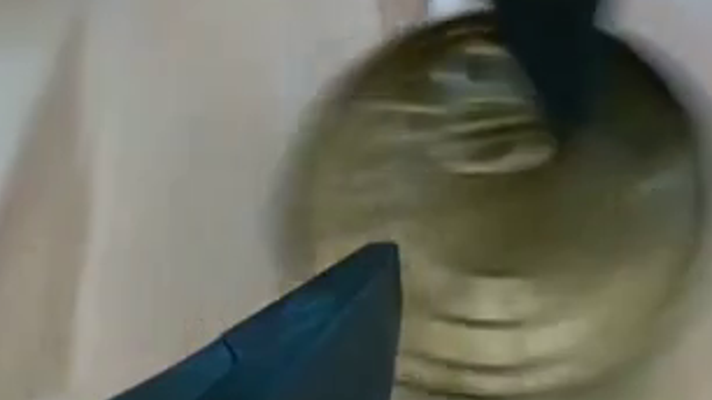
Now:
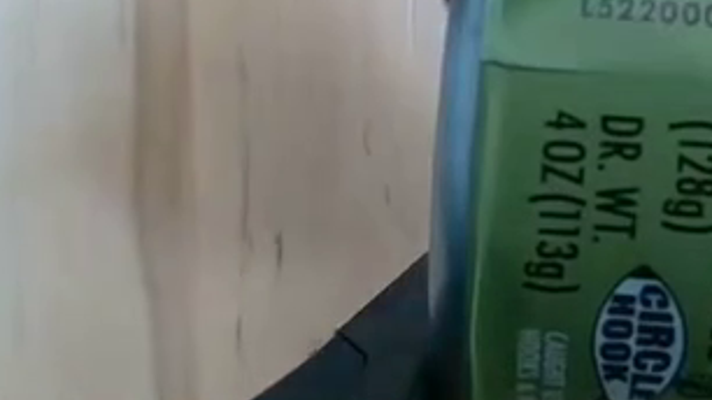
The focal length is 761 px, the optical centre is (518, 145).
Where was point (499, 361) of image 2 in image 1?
moved
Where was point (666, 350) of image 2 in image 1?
moved
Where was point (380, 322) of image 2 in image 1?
on the gripper
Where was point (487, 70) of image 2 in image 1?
moved
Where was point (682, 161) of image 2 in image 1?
moved
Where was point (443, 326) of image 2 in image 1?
on the gripper
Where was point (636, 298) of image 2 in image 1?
moved
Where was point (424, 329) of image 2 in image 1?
on the gripper
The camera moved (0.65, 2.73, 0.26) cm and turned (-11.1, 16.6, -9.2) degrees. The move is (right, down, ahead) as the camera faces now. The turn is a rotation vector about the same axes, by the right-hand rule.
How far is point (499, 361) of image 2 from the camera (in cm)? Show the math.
In image 1: it moved, so can't triangulate
Depth ≈ 6.6 cm
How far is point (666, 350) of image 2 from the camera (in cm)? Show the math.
In image 1: it moved, so can't triangulate
Depth ≈ 6.4 cm
